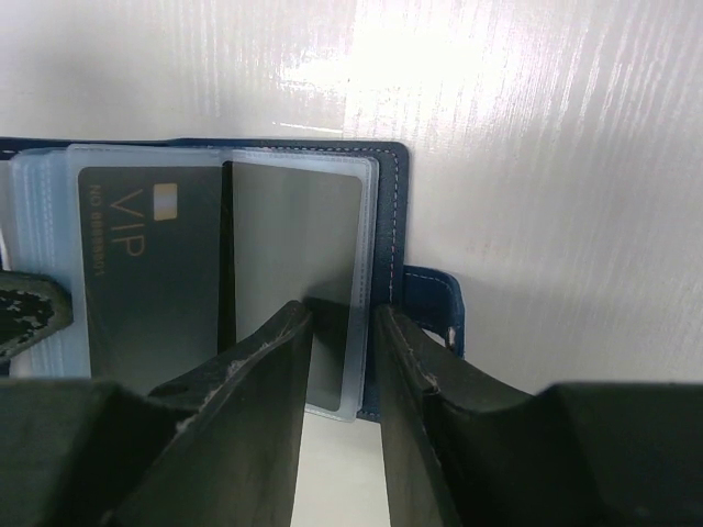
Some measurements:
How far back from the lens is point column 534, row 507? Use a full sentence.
The photo places point column 534, row 507 at a depth of 1.3 inches.

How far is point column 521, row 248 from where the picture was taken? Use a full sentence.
Point column 521, row 248 appears at a camera distance of 5.6 inches.

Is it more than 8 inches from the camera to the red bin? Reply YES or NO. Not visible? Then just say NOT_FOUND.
NOT_FOUND

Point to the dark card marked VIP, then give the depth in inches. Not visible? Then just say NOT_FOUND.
column 154, row 276, 5.3 inches

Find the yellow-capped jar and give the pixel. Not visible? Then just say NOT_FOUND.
NOT_FOUND

